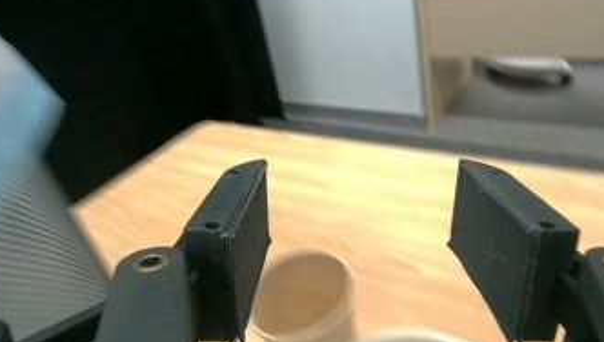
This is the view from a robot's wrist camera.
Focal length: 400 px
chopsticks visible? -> nope
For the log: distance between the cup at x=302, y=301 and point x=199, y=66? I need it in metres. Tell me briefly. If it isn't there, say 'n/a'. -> From the cup at x=302, y=301 to point x=199, y=66 it is 1.61 m.
